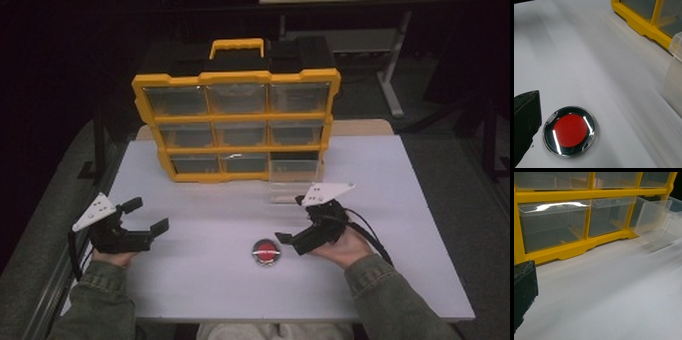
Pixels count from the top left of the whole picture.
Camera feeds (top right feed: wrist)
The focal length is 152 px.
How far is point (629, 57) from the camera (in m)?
0.265
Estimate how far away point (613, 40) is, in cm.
29.9
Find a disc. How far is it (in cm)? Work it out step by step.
Location: (569, 130)
Endpoints: (543, 131), (594, 131)
Apparent size = 594 − 543 = 51 px
Physical size ≈ 5.9 cm
Depth = focal length × physical size ÷ apparent size = 152 × 5.9 ÷ 51 = 17.6 cm
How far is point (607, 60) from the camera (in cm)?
26.2
